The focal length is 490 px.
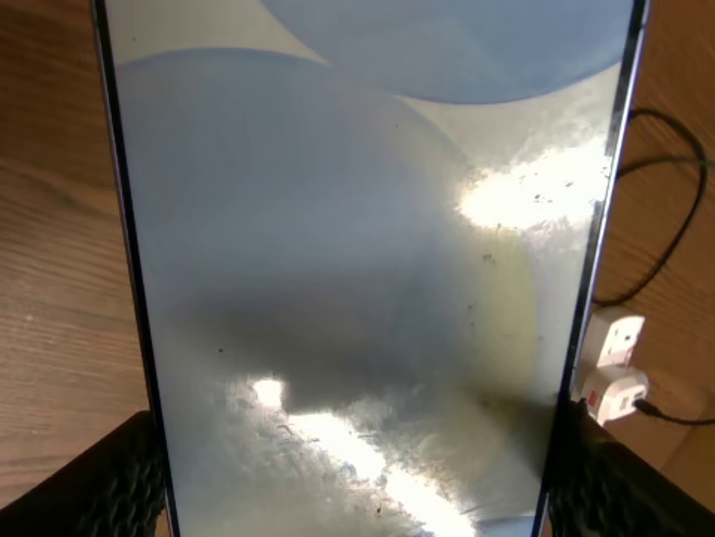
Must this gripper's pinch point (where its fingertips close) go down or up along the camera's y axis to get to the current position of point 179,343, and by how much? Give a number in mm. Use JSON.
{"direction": "up", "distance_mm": 22}

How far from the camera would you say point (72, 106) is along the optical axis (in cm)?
23.4

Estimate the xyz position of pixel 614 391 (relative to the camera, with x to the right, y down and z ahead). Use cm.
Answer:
(26.2, 12.5, 50.0)

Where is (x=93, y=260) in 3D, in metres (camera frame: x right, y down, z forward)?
(-0.149, -0.005, 0.267)

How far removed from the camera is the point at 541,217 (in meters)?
0.074

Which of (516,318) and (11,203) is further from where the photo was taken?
(11,203)

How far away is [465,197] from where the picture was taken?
0.073 m

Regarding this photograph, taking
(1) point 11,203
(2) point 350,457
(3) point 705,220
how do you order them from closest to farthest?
(2) point 350,457 < (1) point 11,203 < (3) point 705,220

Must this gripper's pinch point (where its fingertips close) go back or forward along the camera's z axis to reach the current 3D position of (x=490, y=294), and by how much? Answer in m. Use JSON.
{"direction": "back", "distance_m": 0.017}

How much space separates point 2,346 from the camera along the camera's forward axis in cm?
26.2

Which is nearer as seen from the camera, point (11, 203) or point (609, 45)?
point (609, 45)

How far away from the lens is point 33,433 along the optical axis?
29.1cm

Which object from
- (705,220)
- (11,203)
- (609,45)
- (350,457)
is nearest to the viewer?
(609,45)

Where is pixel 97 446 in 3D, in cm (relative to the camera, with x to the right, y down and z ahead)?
(-4.1, 2.8, 7.5)

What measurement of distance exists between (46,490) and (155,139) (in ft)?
0.164

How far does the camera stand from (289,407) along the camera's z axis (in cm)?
8.3

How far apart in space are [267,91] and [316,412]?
0.173ft

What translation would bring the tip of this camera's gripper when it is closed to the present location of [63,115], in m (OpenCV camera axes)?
(-0.142, -0.110, 0.139)

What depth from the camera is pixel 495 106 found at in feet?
0.223

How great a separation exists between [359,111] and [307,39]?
0.46 inches

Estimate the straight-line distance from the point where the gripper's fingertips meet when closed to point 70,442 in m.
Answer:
0.289

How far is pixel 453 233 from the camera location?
0.075m

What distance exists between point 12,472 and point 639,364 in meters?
0.655

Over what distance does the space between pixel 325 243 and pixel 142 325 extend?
3.3 centimetres

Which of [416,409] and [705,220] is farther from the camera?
[705,220]

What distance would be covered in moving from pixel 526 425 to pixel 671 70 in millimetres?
457

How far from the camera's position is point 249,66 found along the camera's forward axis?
66 mm
